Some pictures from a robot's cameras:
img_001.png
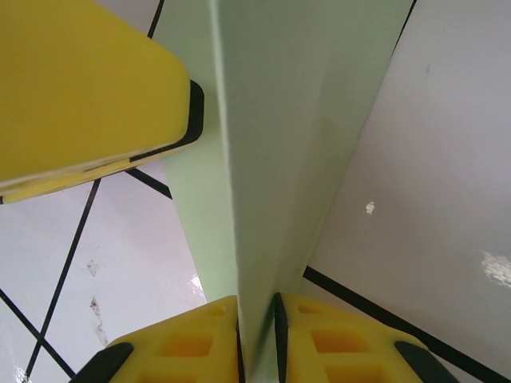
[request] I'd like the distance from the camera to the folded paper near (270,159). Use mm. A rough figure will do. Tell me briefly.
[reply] 115 mm from the camera.
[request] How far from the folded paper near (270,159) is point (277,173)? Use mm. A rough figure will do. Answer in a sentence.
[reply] I'd say 5 mm.
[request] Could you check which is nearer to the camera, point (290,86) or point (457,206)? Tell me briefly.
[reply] Going with point (457,206).
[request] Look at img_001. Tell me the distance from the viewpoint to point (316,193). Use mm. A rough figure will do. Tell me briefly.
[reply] Estimated at 109 mm.
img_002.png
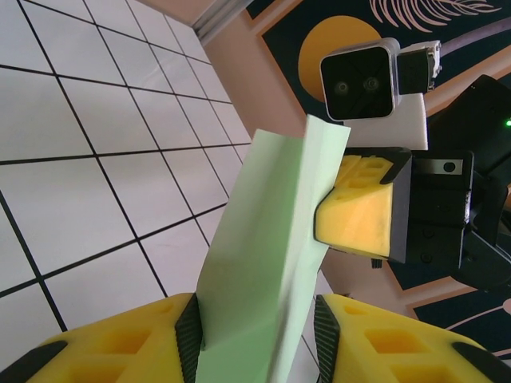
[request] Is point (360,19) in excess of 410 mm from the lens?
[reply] Yep.
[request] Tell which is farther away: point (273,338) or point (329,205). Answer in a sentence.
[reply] Point (329,205) lies farther out.
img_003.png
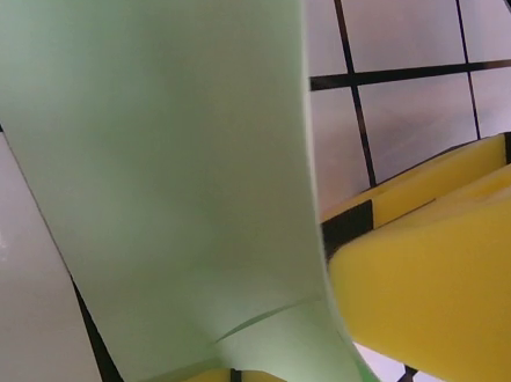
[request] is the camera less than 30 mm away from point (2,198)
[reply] Nope.
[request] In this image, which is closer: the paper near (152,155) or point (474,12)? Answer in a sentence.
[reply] The paper near (152,155) is nearer the lens.
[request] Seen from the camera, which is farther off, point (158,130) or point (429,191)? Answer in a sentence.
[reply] Point (429,191) is the more distant one.
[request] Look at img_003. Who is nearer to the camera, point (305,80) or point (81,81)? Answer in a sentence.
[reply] Point (81,81) is nearer.
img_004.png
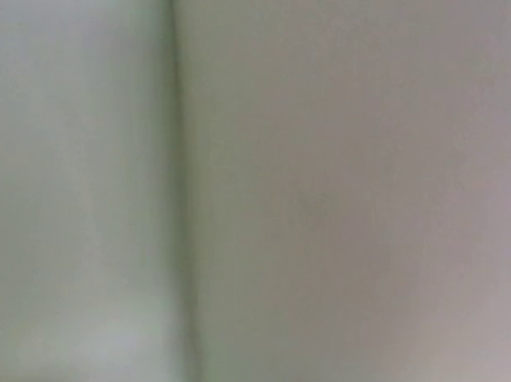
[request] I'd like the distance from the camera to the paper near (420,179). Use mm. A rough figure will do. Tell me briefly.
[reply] 115 mm, roughly.
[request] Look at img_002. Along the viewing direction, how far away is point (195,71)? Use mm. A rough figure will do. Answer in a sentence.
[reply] The camera is 619 mm from point (195,71).
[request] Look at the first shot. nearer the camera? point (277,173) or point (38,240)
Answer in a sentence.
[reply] Point (277,173) is closer to the camera.
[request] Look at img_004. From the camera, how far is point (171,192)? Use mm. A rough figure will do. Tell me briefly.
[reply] 124 mm.
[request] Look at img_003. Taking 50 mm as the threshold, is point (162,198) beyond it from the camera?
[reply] Yep.
